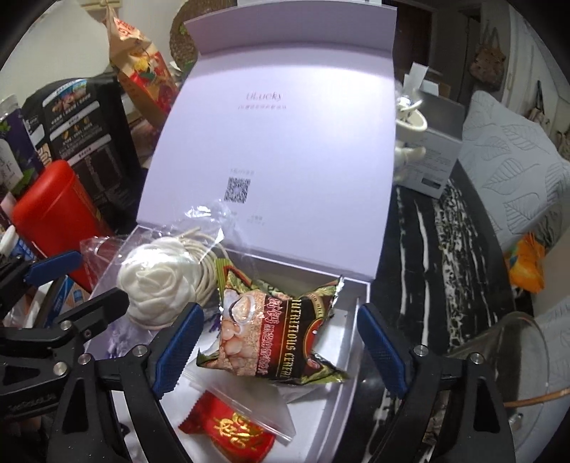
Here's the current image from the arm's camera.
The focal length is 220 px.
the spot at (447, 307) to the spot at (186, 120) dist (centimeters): 33.0
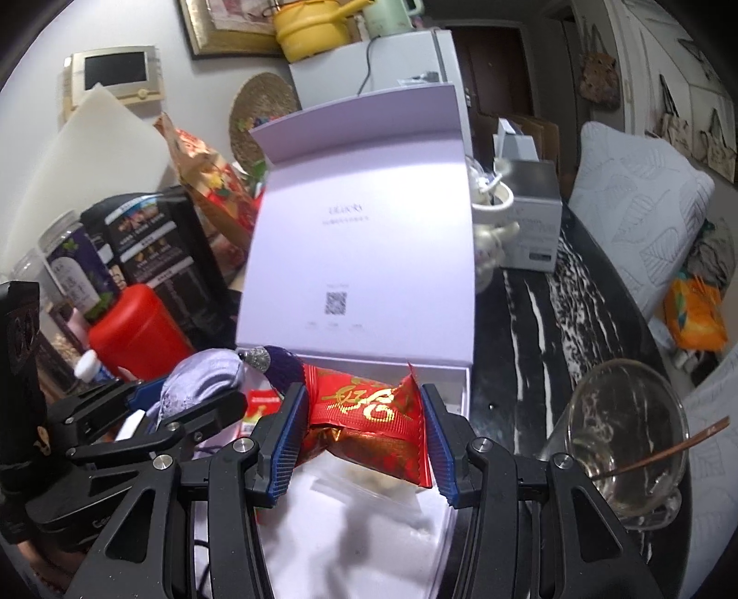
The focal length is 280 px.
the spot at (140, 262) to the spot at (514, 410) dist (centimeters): 42.7
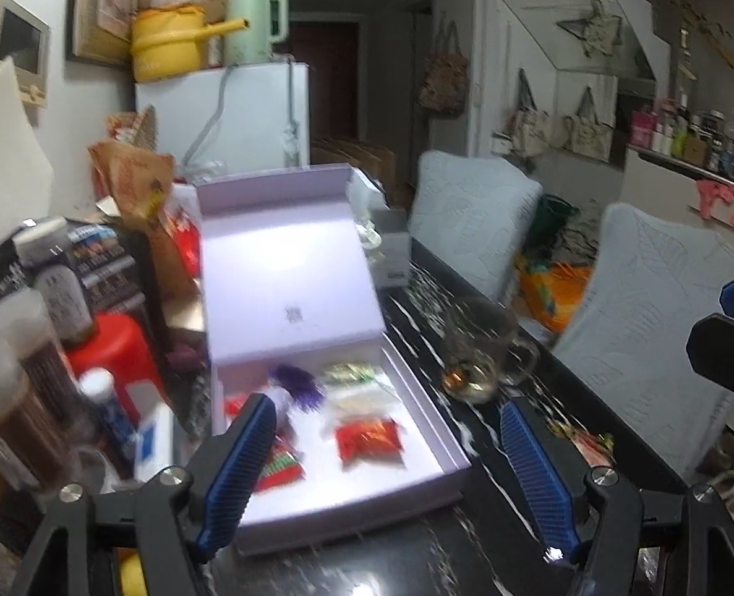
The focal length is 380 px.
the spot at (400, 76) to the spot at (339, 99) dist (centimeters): 87.4
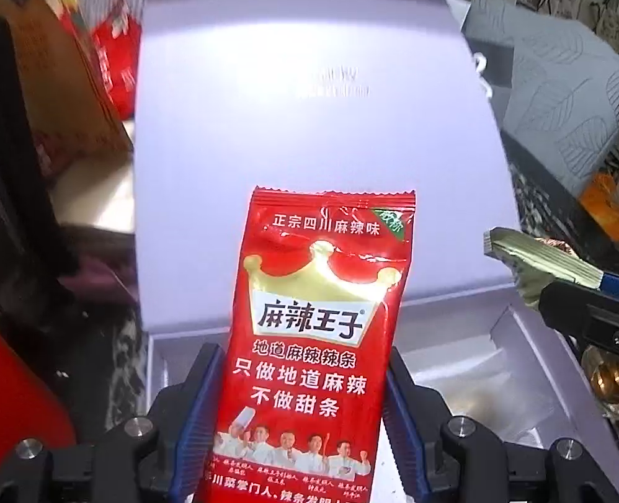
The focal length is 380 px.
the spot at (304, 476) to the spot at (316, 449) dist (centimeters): 0.8
